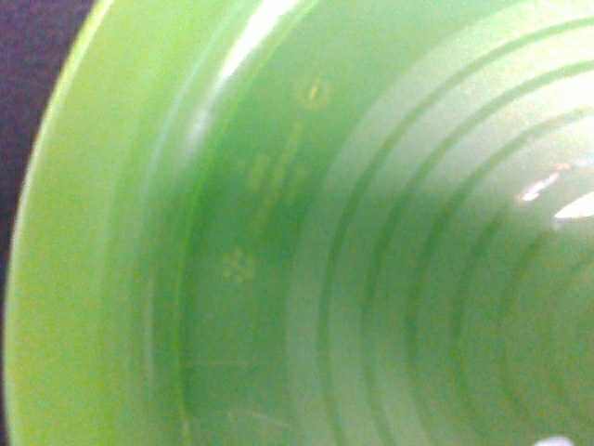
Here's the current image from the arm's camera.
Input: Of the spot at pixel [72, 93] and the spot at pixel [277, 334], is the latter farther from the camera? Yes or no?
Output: yes
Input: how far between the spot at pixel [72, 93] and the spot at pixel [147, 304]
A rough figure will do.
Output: approximately 0.04m
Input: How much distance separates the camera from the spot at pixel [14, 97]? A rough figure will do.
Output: approximately 0.10m
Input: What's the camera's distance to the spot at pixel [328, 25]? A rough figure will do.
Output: approximately 0.09m
